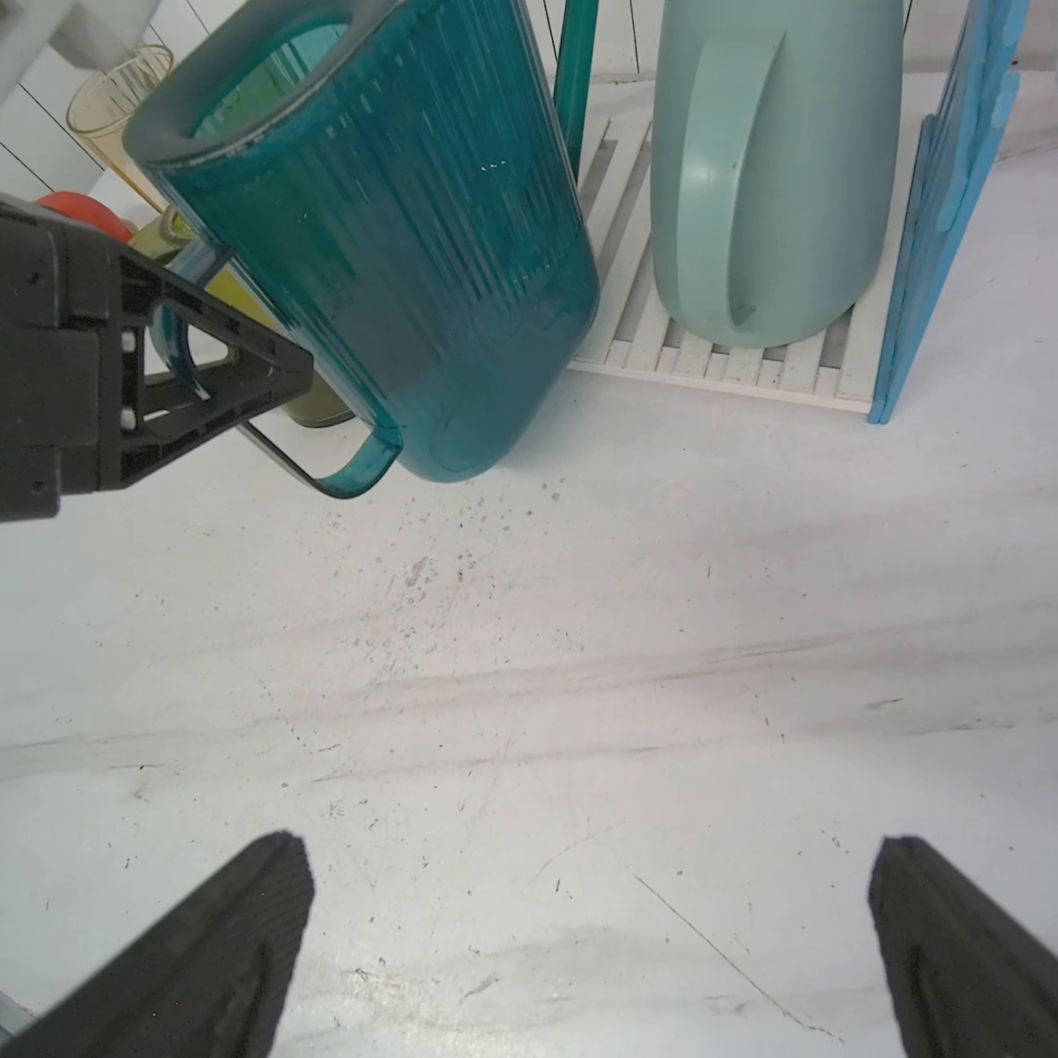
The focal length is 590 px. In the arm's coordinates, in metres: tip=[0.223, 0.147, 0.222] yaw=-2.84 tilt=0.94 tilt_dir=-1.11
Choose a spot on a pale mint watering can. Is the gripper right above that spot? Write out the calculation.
Pale mint watering can: at (775, 75)
Where the gripper would land: (691, 853)
Error right in the picture ≈ 0.058 m
Error up in the picture ≈ 0.251 m
Picture right, in the arm's axes = (cos(yaw), sin(yaw)) = (cos(-2.84), sin(-2.84)) = (-0.955, -0.297)
Picture up, in the arm's axes = (-sin(yaw), cos(yaw)) = (0.297, -0.955)
Move = error right * picture right + error up * picture up = 0.058 * (-0.955, -0.297) + 0.251 * (0.297, -0.955) = (0.019, -0.257) m
Target = tip + move = (0.223, 0.147) + (0.019, -0.257) = (0.242, -0.110) m
Length of the move = sqrt(0.019^2 + (-0.257)^2) = 0.258 m
Lined up (within 0.02 m)? 0.258 >= 0.02, so no
